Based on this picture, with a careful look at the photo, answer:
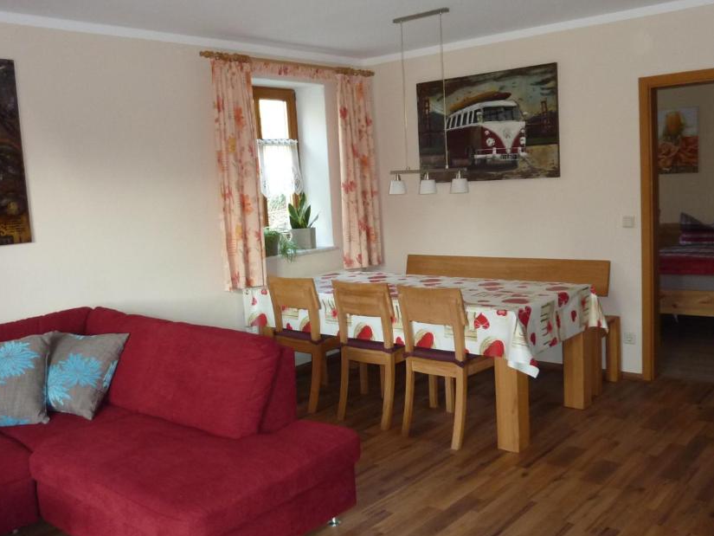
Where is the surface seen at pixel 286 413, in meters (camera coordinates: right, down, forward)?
(-0.31, 0.65, 3.24)

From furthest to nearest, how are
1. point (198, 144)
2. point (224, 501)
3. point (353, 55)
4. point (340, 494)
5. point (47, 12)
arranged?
point (353, 55) → point (198, 144) → point (47, 12) → point (340, 494) → point (224, 501)

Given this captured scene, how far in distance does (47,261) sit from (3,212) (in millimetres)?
358

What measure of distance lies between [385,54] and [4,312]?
3459 mm

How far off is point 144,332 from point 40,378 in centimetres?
52

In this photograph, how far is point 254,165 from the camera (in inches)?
200

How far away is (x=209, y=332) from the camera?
3.46m

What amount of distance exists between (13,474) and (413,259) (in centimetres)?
355

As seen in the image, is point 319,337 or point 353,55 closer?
point 319,337

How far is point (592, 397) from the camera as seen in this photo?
4610 mm

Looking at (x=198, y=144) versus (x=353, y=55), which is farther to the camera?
(x=353, y=55)

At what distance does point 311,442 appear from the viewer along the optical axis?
9.89 ft

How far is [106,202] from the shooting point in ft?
14.5

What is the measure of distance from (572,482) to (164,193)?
2996mm

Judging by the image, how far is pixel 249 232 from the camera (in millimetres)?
5060

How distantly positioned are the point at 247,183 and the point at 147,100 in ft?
2.81

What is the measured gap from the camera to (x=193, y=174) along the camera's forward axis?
16.0 ft

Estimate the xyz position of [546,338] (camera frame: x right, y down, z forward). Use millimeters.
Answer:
(1031, 381, 3942)

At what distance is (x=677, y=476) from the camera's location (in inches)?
135

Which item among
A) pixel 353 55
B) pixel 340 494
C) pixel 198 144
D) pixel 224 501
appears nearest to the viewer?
pixel 224 501

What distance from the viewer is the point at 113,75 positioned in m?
4.42

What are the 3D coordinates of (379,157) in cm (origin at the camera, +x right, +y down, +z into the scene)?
(19, -93, 612)

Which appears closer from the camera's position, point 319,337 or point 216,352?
point 216,352
